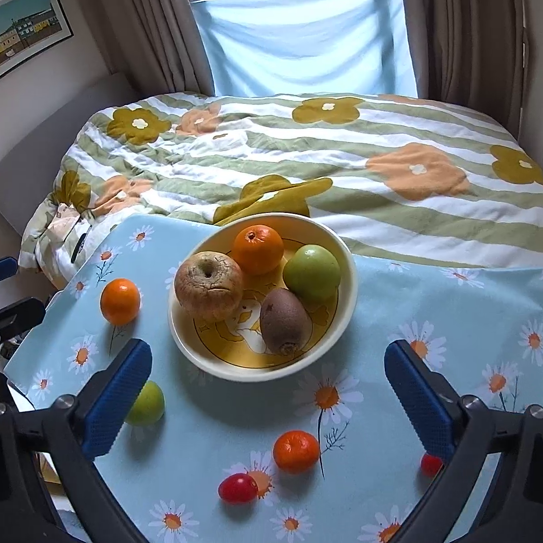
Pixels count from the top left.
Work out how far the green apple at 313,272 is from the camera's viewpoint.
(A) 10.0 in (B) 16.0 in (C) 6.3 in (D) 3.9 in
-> (A) 10.0 in
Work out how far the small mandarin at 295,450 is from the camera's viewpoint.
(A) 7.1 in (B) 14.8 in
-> (A) 7.1 in
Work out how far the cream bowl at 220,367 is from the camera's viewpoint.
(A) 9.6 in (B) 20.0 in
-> (A) 9.6 in
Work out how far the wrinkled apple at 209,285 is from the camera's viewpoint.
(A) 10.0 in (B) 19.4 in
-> (A) 10.0 in
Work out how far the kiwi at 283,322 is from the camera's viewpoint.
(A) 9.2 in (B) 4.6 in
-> (A) 9.2 in
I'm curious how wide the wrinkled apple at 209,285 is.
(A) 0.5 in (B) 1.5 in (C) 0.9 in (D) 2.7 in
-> (D) 2.7 in
